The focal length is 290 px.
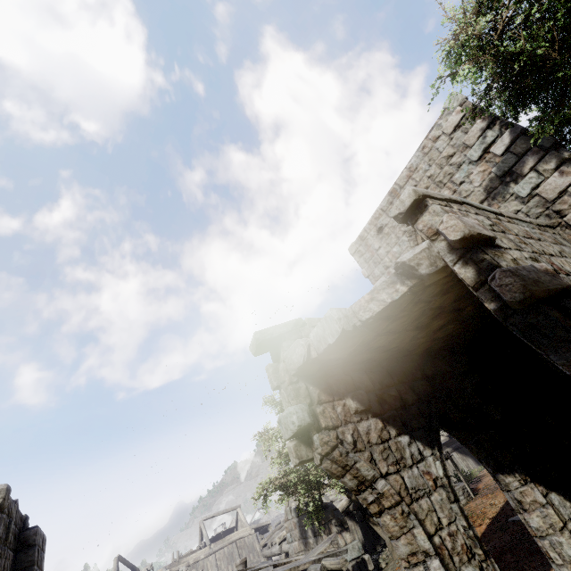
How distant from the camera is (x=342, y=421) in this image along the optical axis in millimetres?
4680

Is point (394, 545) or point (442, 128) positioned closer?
point (394, 545)

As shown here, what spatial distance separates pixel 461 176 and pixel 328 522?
1330 centimetres

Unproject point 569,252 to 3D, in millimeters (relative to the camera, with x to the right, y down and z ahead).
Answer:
(5031, -577, 5055)

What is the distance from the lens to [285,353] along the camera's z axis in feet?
16.7

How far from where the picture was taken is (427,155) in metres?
8.95

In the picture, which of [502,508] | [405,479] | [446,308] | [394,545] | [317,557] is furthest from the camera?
[502,508]

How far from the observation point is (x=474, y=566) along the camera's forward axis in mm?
3930

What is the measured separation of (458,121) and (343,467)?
9.22 meters

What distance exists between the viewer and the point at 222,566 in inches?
1189

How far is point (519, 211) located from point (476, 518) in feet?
33.3

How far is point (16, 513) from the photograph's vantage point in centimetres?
631

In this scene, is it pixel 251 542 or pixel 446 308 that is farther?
pixel 251 542

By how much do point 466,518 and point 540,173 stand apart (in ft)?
23.6

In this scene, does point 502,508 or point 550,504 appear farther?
point 502,508

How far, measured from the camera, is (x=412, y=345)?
595 cm

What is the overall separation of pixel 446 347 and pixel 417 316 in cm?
304

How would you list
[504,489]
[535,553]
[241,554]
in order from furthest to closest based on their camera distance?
[241,554], [535,553], [504,489]

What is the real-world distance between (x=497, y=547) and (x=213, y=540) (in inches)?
1654

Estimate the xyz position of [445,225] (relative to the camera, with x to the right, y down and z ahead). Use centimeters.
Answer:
(185, -70, 330)

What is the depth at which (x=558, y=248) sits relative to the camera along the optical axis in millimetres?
4961

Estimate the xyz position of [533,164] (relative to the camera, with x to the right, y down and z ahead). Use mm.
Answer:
(5735, -2800, 6613)

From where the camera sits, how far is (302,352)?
15.5 ft
